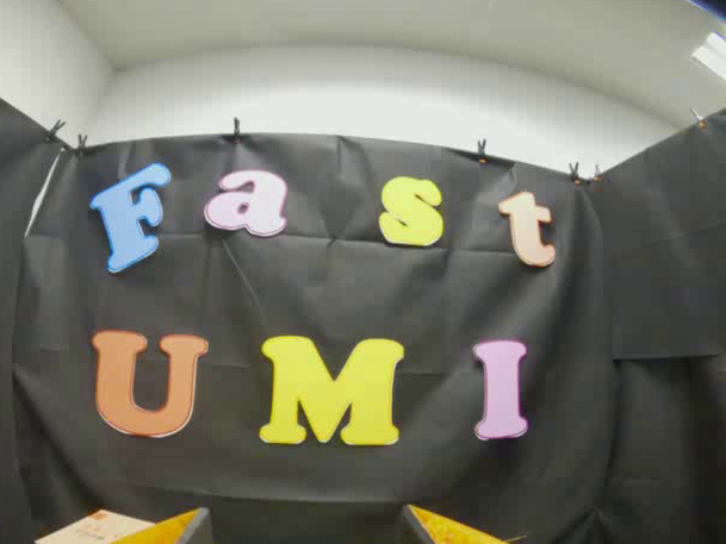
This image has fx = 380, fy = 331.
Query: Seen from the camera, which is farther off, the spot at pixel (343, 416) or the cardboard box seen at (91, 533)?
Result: the spot at pixel (343, 416)
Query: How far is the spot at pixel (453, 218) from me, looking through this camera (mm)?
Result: 1087 millimetres
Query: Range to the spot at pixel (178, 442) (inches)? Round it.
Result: 29 inches
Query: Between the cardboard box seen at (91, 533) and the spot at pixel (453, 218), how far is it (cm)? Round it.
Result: 128 centimetres
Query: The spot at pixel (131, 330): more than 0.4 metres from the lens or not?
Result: yes
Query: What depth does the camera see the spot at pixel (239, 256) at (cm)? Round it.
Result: 95 centimetres
